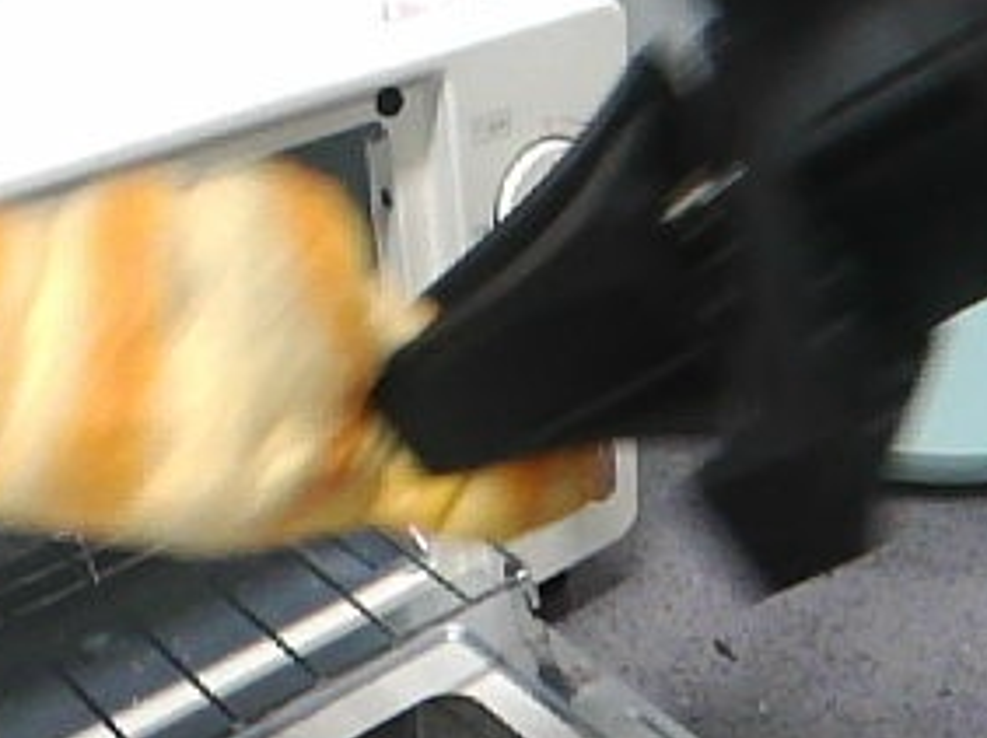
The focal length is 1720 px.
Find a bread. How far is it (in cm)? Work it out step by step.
Pixel: (134, 362)
Edges: (110, 184), (128, 541)
Size in the image = sqrt((128 - 110)**2 + (541 - 184)**2) = 357 px
Physical size ~ 5.5 cm
Distance = focal length * physical size / size in the image = 1720 * 5.5 / 357 = 26.5 cm
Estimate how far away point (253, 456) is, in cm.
25.3
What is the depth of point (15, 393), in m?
0.245
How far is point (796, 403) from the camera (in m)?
0.227
